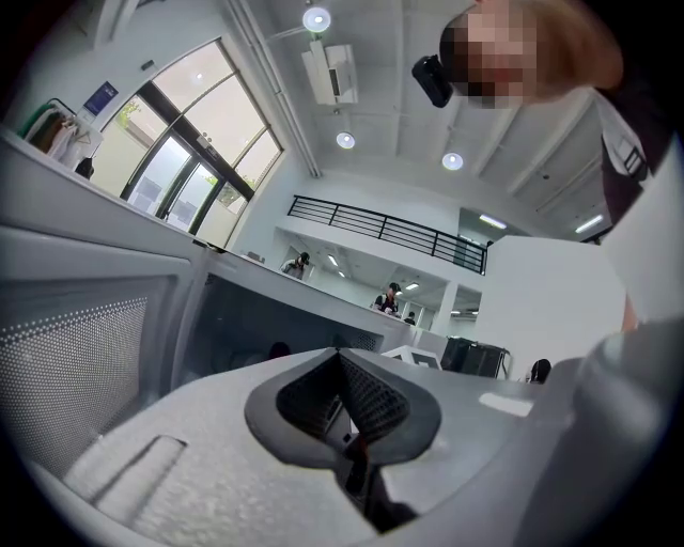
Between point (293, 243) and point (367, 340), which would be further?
point (293, 243)

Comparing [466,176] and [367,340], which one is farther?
[466,176]

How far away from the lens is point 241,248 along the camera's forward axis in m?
3.679

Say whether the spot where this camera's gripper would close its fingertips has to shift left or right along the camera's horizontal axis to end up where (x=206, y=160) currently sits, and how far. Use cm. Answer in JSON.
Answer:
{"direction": "left", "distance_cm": 264.8}

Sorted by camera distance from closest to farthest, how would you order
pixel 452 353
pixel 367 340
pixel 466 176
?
pixel 367 340
pixel 452 353
pixel 466 176

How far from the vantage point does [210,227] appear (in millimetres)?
2973

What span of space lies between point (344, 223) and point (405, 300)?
375.9cm

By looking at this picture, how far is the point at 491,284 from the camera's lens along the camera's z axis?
307.8 centimetres

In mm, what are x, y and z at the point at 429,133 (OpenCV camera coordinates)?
(2420, -3813, 3259)

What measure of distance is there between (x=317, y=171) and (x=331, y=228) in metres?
2.195

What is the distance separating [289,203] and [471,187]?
5.828 meters

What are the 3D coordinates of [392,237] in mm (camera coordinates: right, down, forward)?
(1399, -927, 4155)

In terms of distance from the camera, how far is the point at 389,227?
420.9 centimetres

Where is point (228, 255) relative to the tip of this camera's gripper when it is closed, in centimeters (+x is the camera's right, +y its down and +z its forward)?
(-14.3, -7.3, 6.1)

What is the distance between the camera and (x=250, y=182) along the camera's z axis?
3.536 meters

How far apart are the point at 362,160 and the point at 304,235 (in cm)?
319.5

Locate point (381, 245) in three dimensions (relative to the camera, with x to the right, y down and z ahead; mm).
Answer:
(1059, -709, 4114)

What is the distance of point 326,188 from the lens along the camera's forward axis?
4.732 meters

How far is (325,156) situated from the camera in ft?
16.455

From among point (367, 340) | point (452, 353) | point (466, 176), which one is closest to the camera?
point (367, 340)

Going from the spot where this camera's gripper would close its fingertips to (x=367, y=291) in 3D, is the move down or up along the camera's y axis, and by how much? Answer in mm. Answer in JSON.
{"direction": "down", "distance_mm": 670}

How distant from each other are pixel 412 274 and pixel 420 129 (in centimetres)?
410.1

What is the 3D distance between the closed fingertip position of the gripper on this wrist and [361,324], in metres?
0.145

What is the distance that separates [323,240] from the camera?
4420 mm

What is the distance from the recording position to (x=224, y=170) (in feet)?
8.877

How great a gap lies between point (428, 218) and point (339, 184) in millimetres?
2843

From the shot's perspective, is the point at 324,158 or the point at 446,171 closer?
the point at 446,171
